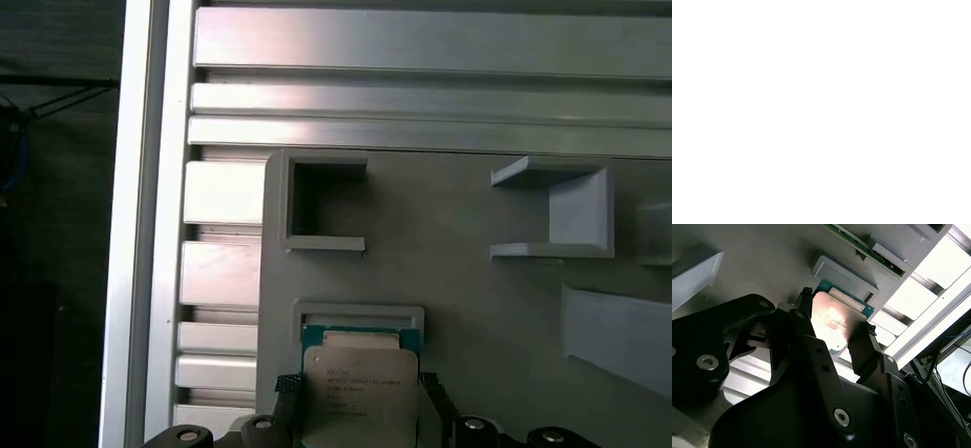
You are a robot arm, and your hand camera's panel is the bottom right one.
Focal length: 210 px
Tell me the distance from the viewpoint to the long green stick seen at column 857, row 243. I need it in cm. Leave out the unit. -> 13.9
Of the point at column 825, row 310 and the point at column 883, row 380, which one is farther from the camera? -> point at column 825, row 310
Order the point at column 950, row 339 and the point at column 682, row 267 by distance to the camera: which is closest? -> point at column 682, row 267
